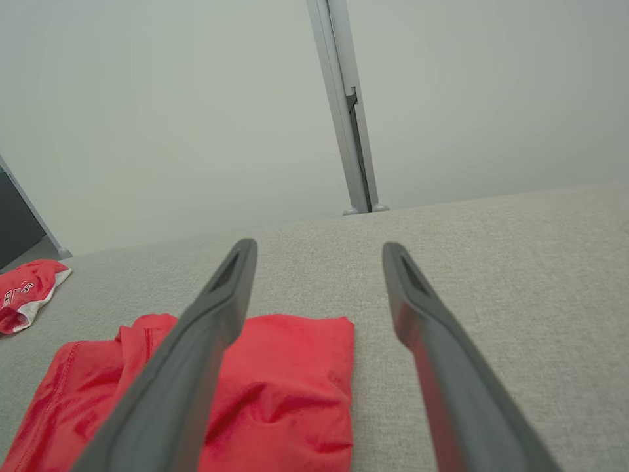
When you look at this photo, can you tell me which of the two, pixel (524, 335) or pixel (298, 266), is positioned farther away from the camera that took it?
pixel (298, 266)

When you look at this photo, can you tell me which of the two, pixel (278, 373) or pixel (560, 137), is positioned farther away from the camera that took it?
pixel (560, 137)

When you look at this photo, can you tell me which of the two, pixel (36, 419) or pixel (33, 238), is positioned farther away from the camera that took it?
pixel (33, 238)

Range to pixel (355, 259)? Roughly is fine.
roughly 33 centimeters

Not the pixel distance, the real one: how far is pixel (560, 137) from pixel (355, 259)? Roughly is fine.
roughly 53 centimeters

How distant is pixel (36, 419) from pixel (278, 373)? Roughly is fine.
roughly 18 centimeters

